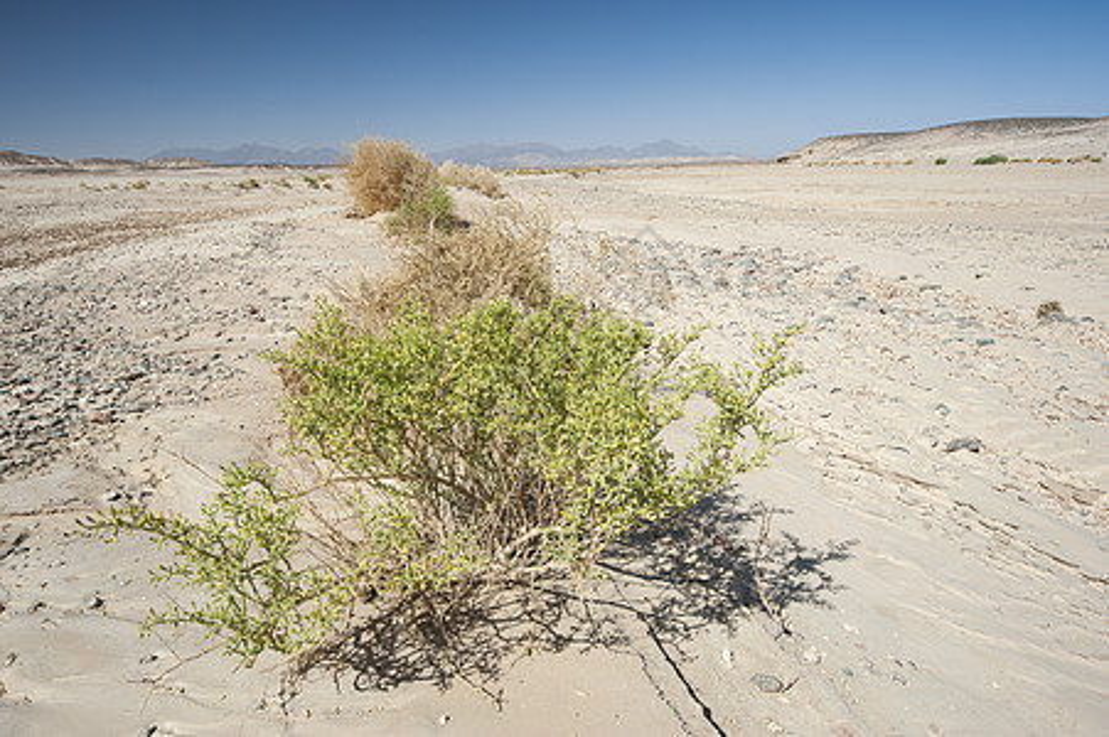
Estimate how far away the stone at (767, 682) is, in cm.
227.0
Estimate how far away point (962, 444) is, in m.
4.215
